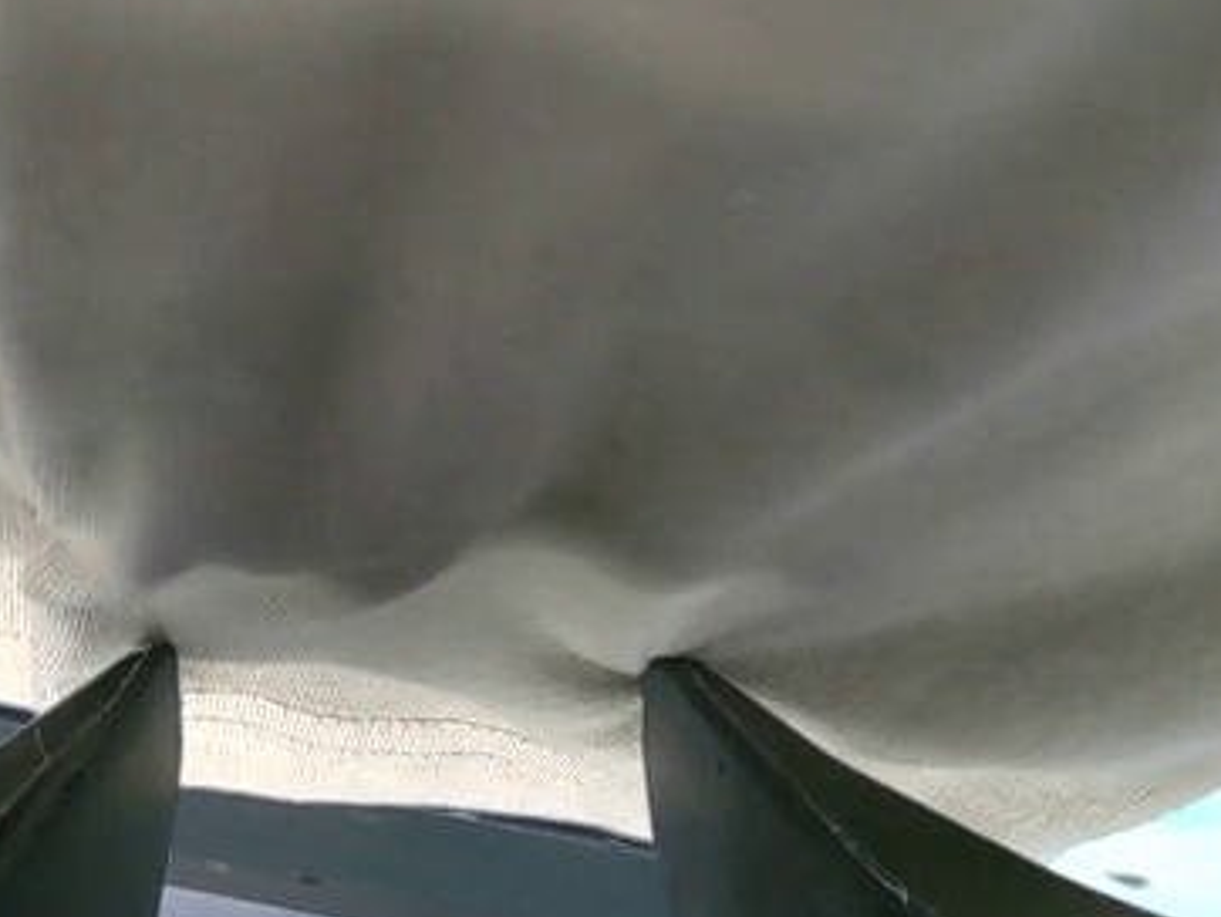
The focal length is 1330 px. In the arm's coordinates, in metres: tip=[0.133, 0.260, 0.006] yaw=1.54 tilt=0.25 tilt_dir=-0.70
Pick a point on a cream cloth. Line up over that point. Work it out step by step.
Cream cloth: at (443, 200)
Spot straight below the gripper: (410, 657)
Gap right in the image ≈ 0.002 m
Gap up in the image ≈ 0.074 m
Image right, in the arm's axes = (cos(yaw), sin(yaw)) = (cos(1.54), sin(1.54)) = (0.031, 1.000)
Image up, in the arm's axes = (-sin(yaw), cos(yaw)) = (-1.000, 0.031)
Move = gap right × image right + gap up × image up = 0.002 × (0.031, 1.000) + 0.074 × (-1.000, 0.031) = (-0.074, 0.004) m
Goal = tip + move = (0.133, 0.260) + (-0.074, 0.004) = (0.059, 0.264) m
Distance to move = √((-0.074)² + 0.004²) = 0.074 m
Lined up before the move (within 0.02 m)? 0.074 ≥ 0.02, so no
